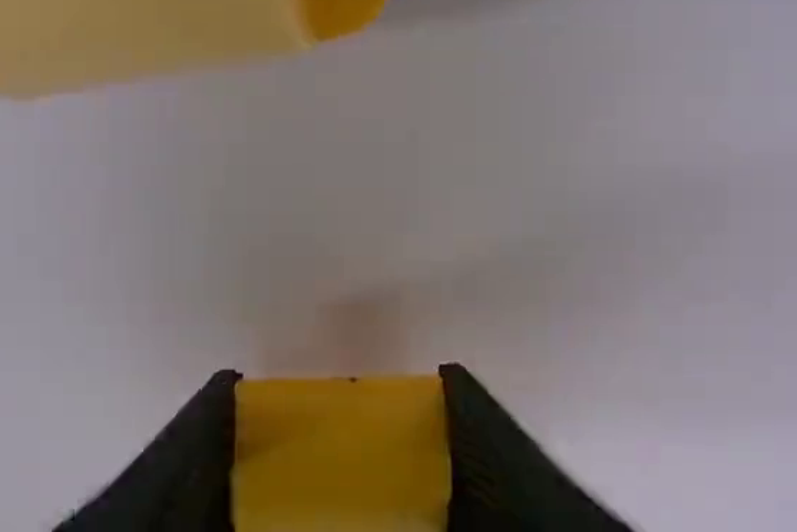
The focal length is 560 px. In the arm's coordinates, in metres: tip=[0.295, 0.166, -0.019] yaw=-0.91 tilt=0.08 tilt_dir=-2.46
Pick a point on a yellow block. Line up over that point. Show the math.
Yellow block: pixel (341, 475)
Going straight down, the gripper lands at: (344, 400)
Offset right in the picture: about -0.001 m
Offset up in the picture: about 0.006 m (as if seen from straight overhead; perspective puts the point's pixel below the landing spot)
Picture right, in the arm's axes = (cos(yaw), sin(yaw)) = (cos(-0.91), sin(-0.91)) = (0.614, -0.790)
Picture up, in the arm's axes = (-sin(yaw), cos(yaw)) = (0.790, 0.614)
Move = offset right * picture right + offset up * picture up = -0.001 * (0.614, -0.790) + 0.006 * (0.790, 0.614) = (0.004, 0.004) m
Goal = tip + move = (0.295, 0.166) + (0.004, 0.004) = (0.299, 0.170) m
Distance to move = sqrt(0.004^2 + 0.004^2) = 0.006 m
Lined up already (within 0.02 m)? 0.006 < 0.02, so yes
